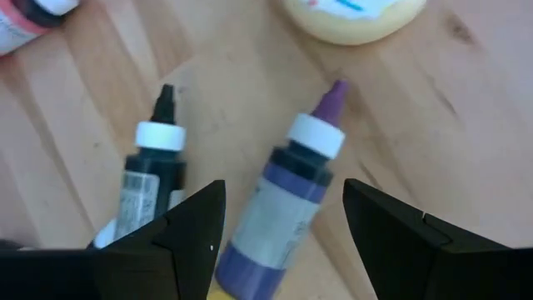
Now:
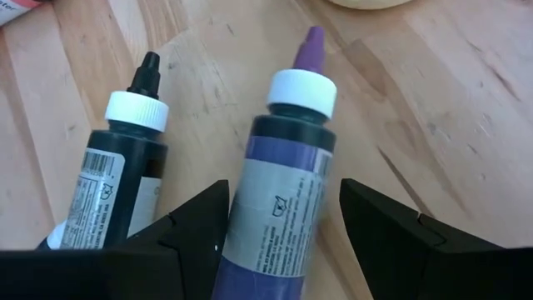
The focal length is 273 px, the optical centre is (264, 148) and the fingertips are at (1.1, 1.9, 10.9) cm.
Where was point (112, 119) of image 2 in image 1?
[143, 146]
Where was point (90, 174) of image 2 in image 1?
[132, 192]
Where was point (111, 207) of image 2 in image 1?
[152, 217]
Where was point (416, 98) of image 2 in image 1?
[384, 119]
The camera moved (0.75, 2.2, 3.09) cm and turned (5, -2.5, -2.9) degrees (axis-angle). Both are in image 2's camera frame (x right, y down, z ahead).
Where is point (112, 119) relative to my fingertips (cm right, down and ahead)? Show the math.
Same point in image 1: (143, 146)
Lens distortion: small
With the camera's turn undone = (143, 146) rotated by (-5, 2.5, 2.9) degrees = (156, 164)
Shift in y = 164 - 119 = 45 px
Pixels from centre = 164 - 148 = 16 px
Depth = (focal length · move down - pixels from centre · move ahead) / shift = (273 · 2.2 - 16 · 3.09) / 45 = (600.6 - 49.44) / 45 = 551.16 / 45 = 12.2 cm
Right of the camera = (x - centre x) · depth / focal length = (112 - 264) · 12.2 / 273 = -6.8 cm
Down from the camera = (y - centre y) · depth / focal length = (119 - 148) · 12.2 / 273 = -1.3 cm
Offset = (right, down, depth) - fingertips = (-6.8, -1.3, 12.2) - (1.1, 1.9, 10.9) = (-7.9, -3.2, 1.3) cm
Is that point where the fingertips would close? no
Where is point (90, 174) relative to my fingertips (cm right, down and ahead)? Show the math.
Same point in image 1: (132, 192)
Lens distortion: small
With the camera's turn undone = (132, 192) rotated by (-5, 2.5, 2.9) degrees = (142, 209)
Shift in x = 142 - 90 = 52 px
Pixels from centre = 142 - 264 = -122 px
Depth = (focal length · move right - pixels from centre · move ahead) / shift = (273 · 0.75 - (-122) · 3.09) / 52 = (204.75 - (-376.98)) / 52 = 581.73 / 52 = 11.2 cm
Right of the camera = (x - centre x) · depth / focal length = (90 - 264) · 11.2 / 273 = -7.1 cm
Down from the camera = (y - centre y) · depth / focal length = (174 - 148) · 11.2 / 273 = 1.1 cm
Offset = (right, down, depth) - fingertips = (-7.1, 1.1, 11.2) - (1.1, 1.9, 10.9) = (-8.2, -0.8, 0.3) cm
Is that point where the fingertips would close? no
